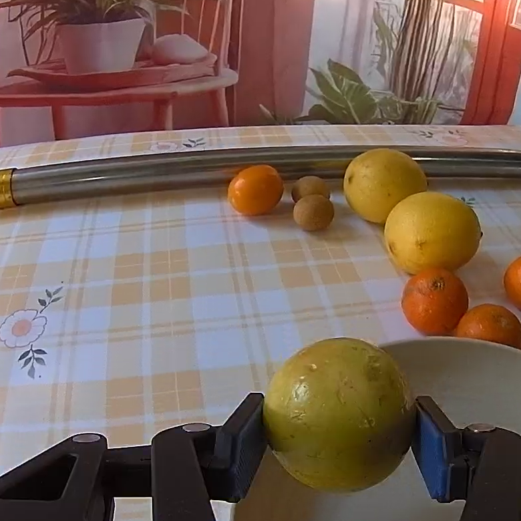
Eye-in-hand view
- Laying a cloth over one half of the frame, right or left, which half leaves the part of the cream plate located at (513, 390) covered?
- Right
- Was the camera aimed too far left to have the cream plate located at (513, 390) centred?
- Yes
